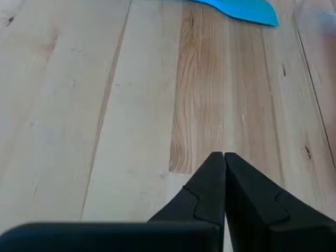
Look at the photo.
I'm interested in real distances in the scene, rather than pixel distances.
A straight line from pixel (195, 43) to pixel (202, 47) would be 7mm long.
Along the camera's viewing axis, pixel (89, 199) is 165mm out.
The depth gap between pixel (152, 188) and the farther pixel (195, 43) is 66mm.
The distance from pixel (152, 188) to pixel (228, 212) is 92mm.
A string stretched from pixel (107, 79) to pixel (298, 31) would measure 197mm.
